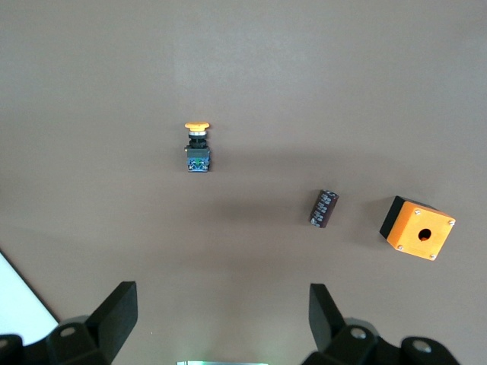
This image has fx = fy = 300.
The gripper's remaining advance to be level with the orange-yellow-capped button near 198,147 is 325 millimetres.
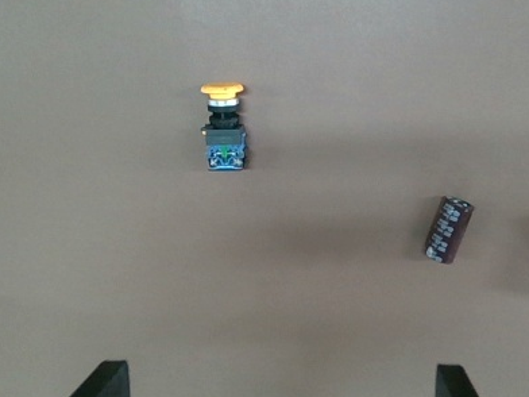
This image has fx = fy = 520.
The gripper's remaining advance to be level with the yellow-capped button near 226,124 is 332 millimetres.
